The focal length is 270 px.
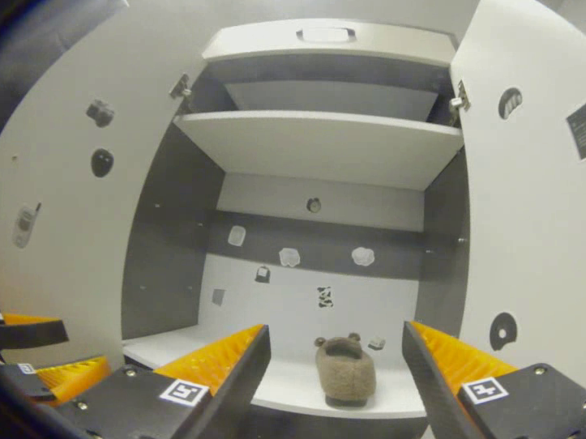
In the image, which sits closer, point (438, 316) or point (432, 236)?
point (438, 316)

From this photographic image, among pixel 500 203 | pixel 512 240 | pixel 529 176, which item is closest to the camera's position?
pixel 529 176

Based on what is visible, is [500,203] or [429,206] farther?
[429,206]

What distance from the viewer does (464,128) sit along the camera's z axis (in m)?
0.288

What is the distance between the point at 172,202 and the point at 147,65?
28.8 cm

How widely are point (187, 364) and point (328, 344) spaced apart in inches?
12.03

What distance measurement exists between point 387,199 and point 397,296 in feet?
0.833

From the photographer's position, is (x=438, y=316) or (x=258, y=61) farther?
(x=258, y=61)

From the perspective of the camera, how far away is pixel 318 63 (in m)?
0.412

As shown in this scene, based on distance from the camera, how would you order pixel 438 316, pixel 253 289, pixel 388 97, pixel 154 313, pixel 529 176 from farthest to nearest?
1. pixel 253 289
2. pixel 388 97
3. pixel 154 313
4. pixel 438 316
5. pixel 529 176

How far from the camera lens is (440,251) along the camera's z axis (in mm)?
395

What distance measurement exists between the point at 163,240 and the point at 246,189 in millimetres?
265

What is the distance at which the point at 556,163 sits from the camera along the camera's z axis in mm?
109

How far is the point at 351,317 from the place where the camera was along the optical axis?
1.700ft

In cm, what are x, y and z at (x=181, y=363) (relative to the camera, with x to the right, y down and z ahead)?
(-5.5, 7.4, 9.5)

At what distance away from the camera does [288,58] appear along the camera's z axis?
407 millimetres

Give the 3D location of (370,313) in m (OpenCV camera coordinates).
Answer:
(0.163, 0.233, 0.512)

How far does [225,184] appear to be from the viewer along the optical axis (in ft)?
2.133

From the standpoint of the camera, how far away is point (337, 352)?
1.078ft

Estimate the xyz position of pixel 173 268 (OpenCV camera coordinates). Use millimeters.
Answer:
(-250, 111, 486)

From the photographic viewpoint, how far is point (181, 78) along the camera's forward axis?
1.225 feet

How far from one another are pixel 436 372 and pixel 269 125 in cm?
43.2

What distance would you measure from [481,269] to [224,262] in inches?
20.91
